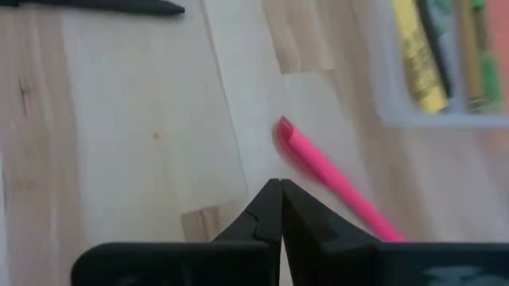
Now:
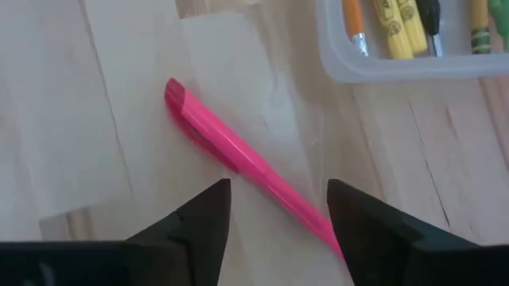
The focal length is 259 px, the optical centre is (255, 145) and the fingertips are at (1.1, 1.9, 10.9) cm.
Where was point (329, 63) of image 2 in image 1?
[386, 114]
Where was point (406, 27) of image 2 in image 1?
[432, 93]
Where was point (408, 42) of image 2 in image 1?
[434, 102]
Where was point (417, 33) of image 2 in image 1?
[440, 97]
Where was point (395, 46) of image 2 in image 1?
[427, 105]
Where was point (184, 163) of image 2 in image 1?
[285, 176]
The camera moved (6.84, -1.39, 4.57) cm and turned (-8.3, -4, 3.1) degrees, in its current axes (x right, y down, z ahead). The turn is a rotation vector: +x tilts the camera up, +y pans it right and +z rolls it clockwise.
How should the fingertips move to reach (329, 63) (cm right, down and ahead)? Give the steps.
In image 1: (386, 114)
Lens distortion: small
Without the rotation = (386, 114) rotated by (8.3, 4, -3.1) degrees = (411, 65)
Shift in x = 411 − 329 = 82 px
Pixels from centre = 411 − 255 = 156 px
Depth = (focal length × move right − pixels from centre × move ahead) ÷ shift = (259 × 6.84 − 156 × 4.57) ÷ 82 = (1771.56 − 712.92) ÷ 82 = 1058.64 ÷ 82 = 12.9 cm
Right of the camera = (x − centre x) × depth ÷ focal length = (329 − 255) × 12.9 ÷ 259 = 3.7 cm
Down from the camera = (y − centre y) × depth ÷ focal length = (63 − 145) × 12.9 ÷ 259 = -4.1 cm
Offset = (right, down, depth) − fingertips = (3.7, -4.1, 12.9) − (1.1, 1.9, 10.9) = (2.6, -6.0, 2.0) cm
Between the fingers? no
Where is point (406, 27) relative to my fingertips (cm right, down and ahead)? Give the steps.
In image 1: (432, 93)
Lens distortion: small
Without the rotation = (432, 93) rotated by (8.3, 4, -3.1) degrees = (464, 37)
Shift in x = 464 − 406 = 58 px
Pixels from centre = 464 − 255 = 209 px
Depth = (focal length × move right − pixels from centre × move ahead) ÷ shift = (259 × 6.84 − 209 × 4.57) ÷ 58 = (1771.56 − 955.13) ÷ 58 = 816.43 ÷ 58 = 14.1 cm
Right of the camera ≈ 8.4 cm
Down from the camera ≈ -6.5 cm
Offset = (right, down, depth) − fingertips = (8.4, -6.5, 14.1) − (1.1, 1.9, 10.9) = (7.3, -8.4, 3.2) cm
Between the fingers? no
